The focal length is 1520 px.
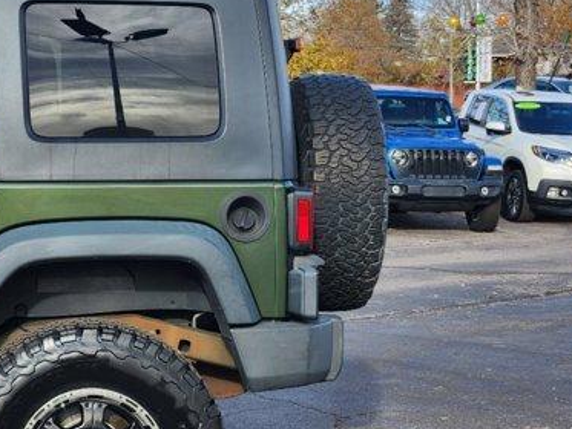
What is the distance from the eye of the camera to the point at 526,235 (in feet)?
64.9

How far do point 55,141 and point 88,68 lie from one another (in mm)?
281

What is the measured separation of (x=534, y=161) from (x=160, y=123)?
52.6 ft

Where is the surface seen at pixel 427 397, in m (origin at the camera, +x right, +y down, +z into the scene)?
(0.80, 1.04, 8.65)

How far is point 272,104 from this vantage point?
5.18 m

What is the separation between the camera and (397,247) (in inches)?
710

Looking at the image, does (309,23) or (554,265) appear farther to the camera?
(309,23)

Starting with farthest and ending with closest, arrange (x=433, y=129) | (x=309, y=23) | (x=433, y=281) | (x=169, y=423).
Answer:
(x=309, y=23)
(x=433, y=129)
(x=433, y=281)
(x=169, y=423)

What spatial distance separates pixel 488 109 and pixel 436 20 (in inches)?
2314

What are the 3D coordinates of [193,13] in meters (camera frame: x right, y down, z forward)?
(-0.31, -0.69, 5.21)

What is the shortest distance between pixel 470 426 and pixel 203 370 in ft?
8.62

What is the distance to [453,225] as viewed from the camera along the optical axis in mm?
21207

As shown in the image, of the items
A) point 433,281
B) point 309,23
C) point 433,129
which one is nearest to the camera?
point 433,281

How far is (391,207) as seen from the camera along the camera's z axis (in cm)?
1982

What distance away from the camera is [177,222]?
16.6 feet

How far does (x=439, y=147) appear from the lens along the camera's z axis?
1955 cm

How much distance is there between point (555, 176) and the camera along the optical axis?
20559mm

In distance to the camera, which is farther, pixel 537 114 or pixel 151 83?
pixel 537 114

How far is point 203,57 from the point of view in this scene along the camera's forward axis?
5.20 metres

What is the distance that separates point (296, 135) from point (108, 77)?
0.79 metres

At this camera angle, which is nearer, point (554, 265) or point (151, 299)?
point (151, 299)

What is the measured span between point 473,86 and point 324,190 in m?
73.7

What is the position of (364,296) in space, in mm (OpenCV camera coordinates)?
(291, 305, 5662)
